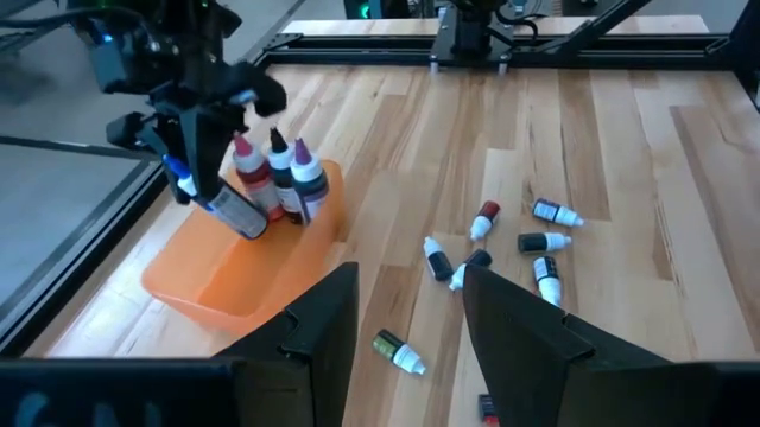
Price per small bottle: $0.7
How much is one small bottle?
$0.7
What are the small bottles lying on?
They are lying on a wooden tabletop.
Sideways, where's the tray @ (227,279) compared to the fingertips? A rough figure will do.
Left 17 cm.
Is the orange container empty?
No, there are bottles in it.
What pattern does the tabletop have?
Wood grain in long strips
